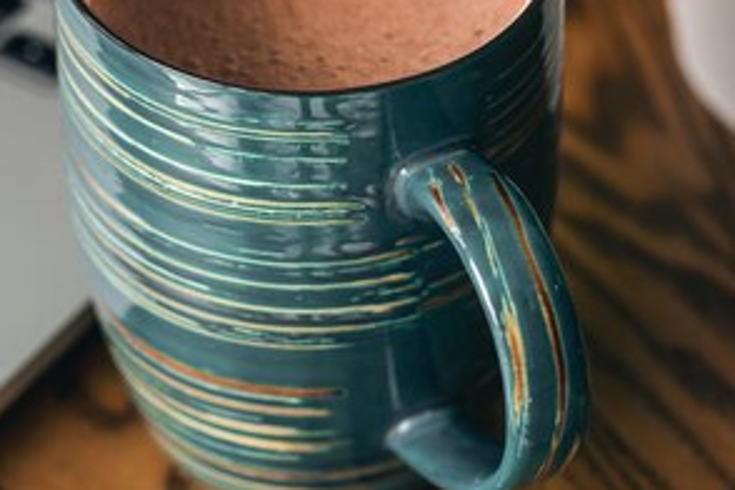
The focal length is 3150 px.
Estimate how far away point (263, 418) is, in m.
0.562
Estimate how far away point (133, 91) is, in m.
0.521
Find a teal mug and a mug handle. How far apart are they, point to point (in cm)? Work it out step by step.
Teal mug: pixel (326, 198), depth ≈ 52.1 cm
Mug handle: pixel (513, 328), depth ≈ 50.9 cm
Difference across the image ≈ 3.7 cm
Depth difference = 52.1 − 50.9 = 1.2 cm
Straight-line distance = √(difference across the image² + depth difference²) = √(3.7² + 1.2²) = 3.9 cm
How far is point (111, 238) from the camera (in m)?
0.553
